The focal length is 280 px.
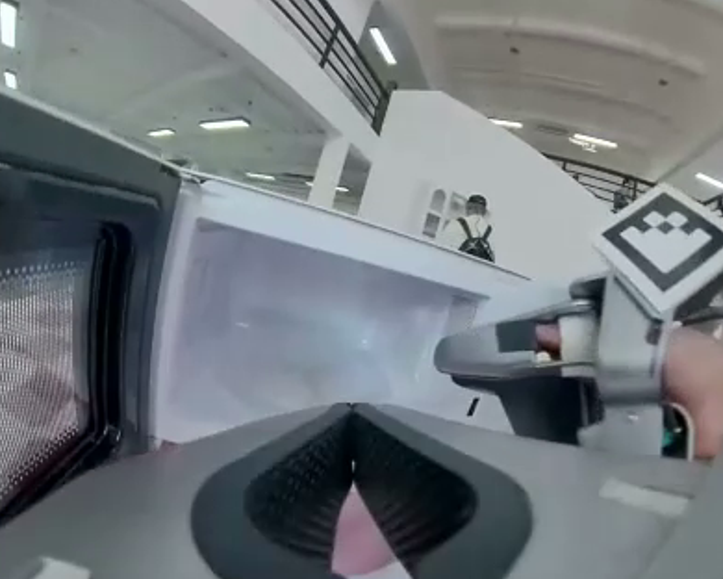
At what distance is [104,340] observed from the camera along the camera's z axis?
0.432 feet

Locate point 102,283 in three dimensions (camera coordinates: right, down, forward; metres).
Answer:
(-0.146, -0.002, 0.123)

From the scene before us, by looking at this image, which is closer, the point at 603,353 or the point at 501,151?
the point at 603,353

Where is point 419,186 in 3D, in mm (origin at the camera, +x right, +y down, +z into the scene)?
(630, -1099, 2832)

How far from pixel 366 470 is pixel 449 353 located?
0.350 feet

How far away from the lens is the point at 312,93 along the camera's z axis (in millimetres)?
2305

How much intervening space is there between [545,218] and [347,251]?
2957 millimetres

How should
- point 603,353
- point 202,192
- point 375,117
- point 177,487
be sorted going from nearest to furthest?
1. point 177,487
2. point 603,353
3. point 202,192
4. point 375,117

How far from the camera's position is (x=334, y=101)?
99.51 inches

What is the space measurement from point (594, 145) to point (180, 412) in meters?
5.696

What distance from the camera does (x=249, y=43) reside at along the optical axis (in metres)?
1.632

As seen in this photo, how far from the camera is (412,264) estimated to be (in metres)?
0.232

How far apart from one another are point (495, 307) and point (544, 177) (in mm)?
3044

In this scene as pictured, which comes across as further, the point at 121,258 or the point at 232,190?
the point at 232,190

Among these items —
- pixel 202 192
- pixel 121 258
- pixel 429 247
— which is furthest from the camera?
pixel 429 247

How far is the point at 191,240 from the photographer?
182 millimetres

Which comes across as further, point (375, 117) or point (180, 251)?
point (375, 117)

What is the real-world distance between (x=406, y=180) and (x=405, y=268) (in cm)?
294.1

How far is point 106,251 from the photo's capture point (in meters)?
0.119

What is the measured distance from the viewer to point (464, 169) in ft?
8.866

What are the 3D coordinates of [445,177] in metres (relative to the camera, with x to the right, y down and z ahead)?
(0.900, -1.183, 2.754)

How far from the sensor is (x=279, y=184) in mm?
4179

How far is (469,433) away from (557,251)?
297.9cm
